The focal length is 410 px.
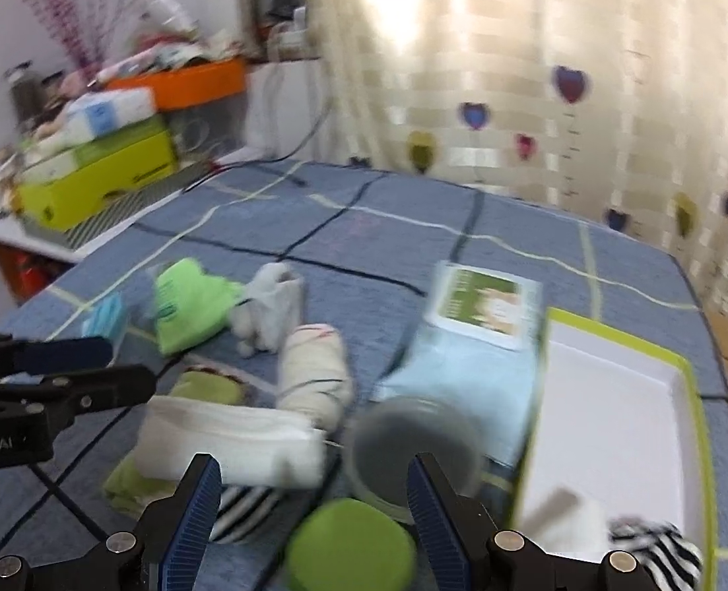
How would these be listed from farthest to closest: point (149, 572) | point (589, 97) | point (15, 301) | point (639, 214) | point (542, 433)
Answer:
point (15, 301) → point (639, 214) → point (589, 97) → point (542, 433) → point (149, 572)

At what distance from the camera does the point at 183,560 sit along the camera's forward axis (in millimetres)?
67

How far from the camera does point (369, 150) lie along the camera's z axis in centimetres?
68.6

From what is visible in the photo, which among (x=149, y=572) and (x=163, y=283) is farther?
(x=163, y=283)

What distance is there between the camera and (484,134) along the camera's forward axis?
1.923ft

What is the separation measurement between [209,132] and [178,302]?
573 mm

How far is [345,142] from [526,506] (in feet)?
2.025

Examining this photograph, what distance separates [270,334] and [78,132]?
21.00 inches

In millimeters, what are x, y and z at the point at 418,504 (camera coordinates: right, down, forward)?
(16, 56, 101)

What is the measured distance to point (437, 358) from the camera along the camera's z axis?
0.233 m

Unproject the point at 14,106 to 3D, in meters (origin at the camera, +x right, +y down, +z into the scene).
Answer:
(-0.929, -0.592, 0.730)

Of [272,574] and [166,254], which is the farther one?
[166,254]

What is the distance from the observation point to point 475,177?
0.626 m

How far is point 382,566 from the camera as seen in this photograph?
0.454 feet

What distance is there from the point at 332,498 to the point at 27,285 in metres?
1.104

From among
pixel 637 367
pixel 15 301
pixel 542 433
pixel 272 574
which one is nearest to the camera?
pixel 272 574

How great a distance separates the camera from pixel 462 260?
0.442 metres

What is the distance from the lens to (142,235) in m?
0.495

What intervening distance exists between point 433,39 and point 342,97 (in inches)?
7.21

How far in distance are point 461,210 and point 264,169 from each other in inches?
13.84

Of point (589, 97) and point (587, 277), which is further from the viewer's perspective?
point (589, 97)

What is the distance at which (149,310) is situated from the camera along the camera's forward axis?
0.363 metres

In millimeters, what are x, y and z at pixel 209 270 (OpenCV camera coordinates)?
(-166, -31, 418)
